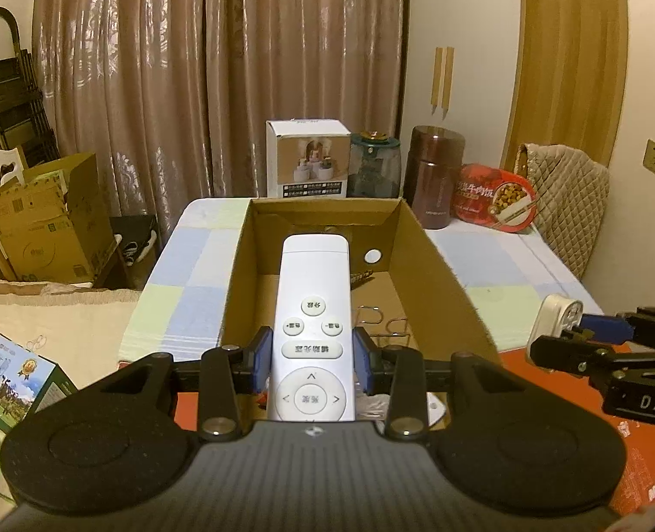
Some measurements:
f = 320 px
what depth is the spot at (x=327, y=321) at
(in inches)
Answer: In camera coordinates, the spot at (x=327, y=321) has a depth of 6.1 in.
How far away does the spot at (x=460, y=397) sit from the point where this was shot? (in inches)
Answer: The spot at (x=460, y=397) has a depth from the camera of 3.0 in.
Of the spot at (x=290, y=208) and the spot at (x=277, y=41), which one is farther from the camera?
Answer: Of the spot at (x=277, y=41) and the spot at (x=290, y=208), the one sitting further away is the spot at (x=277, y=41).
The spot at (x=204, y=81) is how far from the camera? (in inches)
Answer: The camera is separated from the spot at (x=204, y=81) by 46.0 in.
